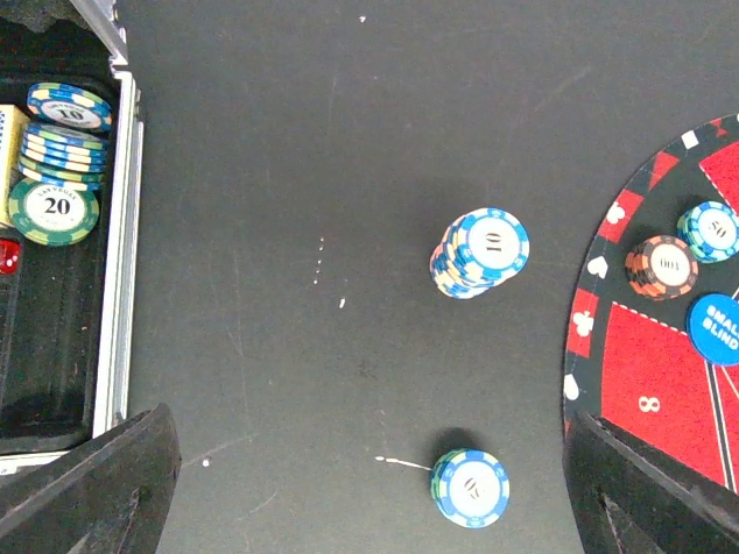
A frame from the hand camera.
What is the distance between the camera and the surface at [184, 384]?
[A] 9.9in [B] 46.0in [C] 21.3in
-> A
which one closer to camera, the surface at [321, 293] or the surface at [678, 196]?
[A] the surface at [321, 293] [B] the surface at [678, 196]
-> A
Please tell me the depth of the surface at [264, 37] as seen from the camera.
[A] 6.5in [B] 22.9in [C] 12.2in
-> C
How far does the camera sit from the surface at [676, 510]?
[A] 1.5in [B] 2.4in [C] 1.0in
-> B
